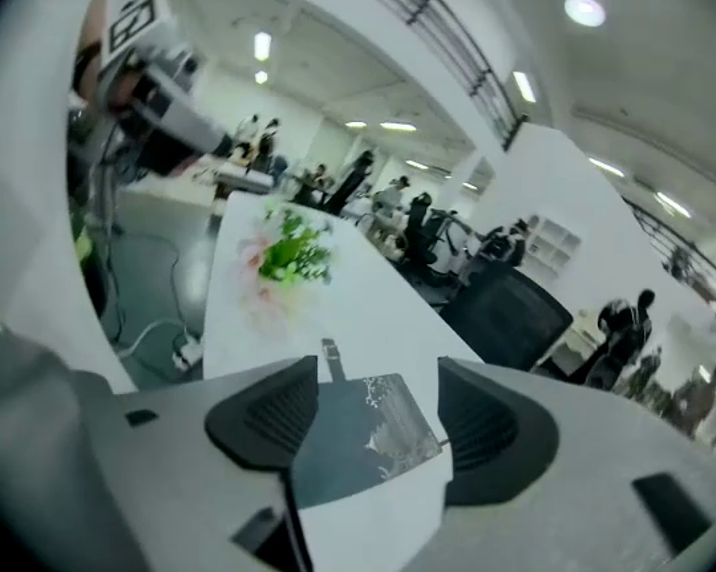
1. does the point at x=457, y=132 exceed 6 metres in distance from the camera
Options: No | Yes
No
2. Is it the case that the point at x=249, y=226 lies farther from the camera than the point at x=432, y=244?
Options: No | Yes
No
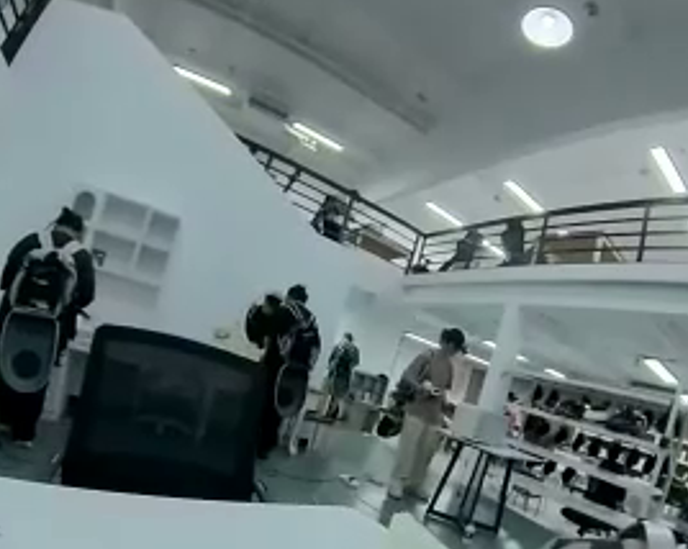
3. does the point at x=260, y=109 exceed 4 metres in distance from the camera
Options: No | Yes
Yes
4. Is it the case that the point at x=648, y=75 lies farther from the camera than the point at x=383, y=144?
Options: Yes | No
No
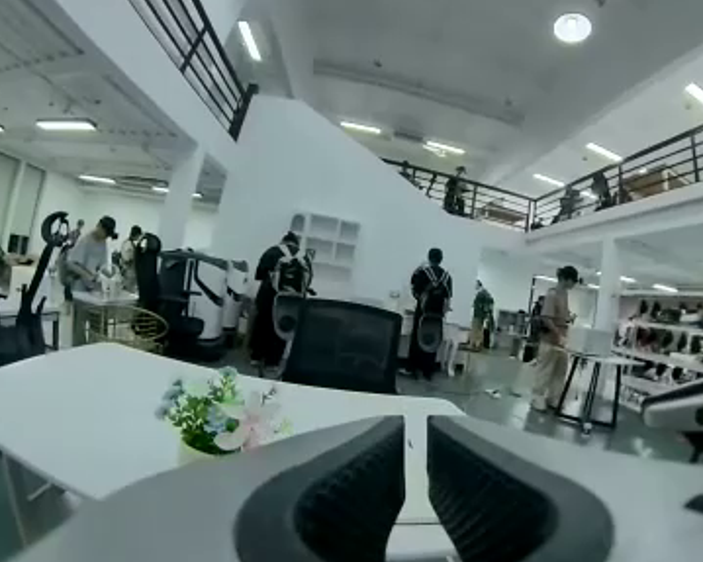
5. does the point at x=506, y=247 exceed 3.7 metres in distance from the camera
Options: Yes | No
Yes
6. Is it the case that the point at x=651, y=447 lies farther from the camera than the point at x=259, y=249?
Options: Yes | No
No
